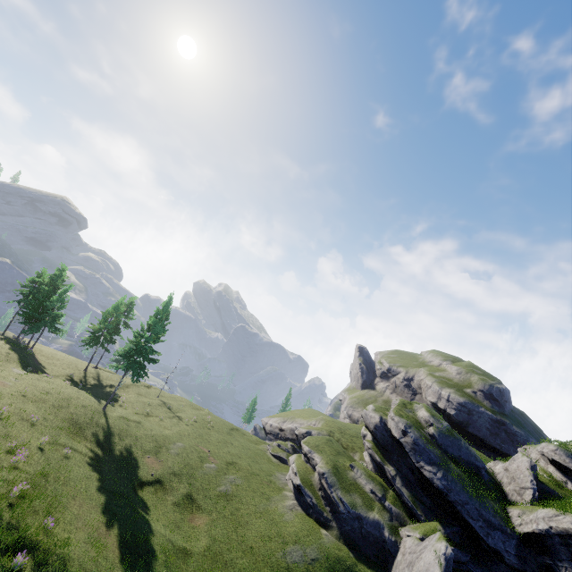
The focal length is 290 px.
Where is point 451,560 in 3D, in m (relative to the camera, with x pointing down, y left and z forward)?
(21.52, -12.98, 22.39)

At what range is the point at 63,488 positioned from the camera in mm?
20016

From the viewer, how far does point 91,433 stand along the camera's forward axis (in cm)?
2825

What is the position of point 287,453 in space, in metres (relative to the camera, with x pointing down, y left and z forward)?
(25.93, -0.21, 44.25)

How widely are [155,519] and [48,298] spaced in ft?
125

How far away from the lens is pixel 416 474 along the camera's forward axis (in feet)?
102

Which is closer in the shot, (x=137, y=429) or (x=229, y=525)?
(x=229, y=525)

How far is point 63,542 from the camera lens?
1591cm

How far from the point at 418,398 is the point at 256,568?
46893 mm

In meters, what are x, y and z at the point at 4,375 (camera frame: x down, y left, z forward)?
(9.00, 28.16, 28.66)

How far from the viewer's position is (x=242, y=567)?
2289 cm

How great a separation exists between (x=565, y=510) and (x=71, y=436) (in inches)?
1677

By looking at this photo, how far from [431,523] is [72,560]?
98.9ft

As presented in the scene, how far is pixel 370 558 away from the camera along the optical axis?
90.3ft

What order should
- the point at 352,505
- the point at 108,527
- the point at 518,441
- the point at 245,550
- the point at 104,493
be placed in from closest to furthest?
1. the point at 108,527
2. the point at 104,493
3. the point at 245,550
4. the point at 352,505
5. the point at 518,441

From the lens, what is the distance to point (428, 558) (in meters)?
22.8

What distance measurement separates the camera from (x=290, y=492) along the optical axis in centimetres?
3378

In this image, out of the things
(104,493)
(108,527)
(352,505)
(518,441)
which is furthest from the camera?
(518,441)

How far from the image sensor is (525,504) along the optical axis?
86.2ft

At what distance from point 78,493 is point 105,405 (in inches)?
544

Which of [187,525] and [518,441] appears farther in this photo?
[518,441]

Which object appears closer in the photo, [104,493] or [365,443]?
[104,493]

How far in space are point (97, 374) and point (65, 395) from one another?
724 inches
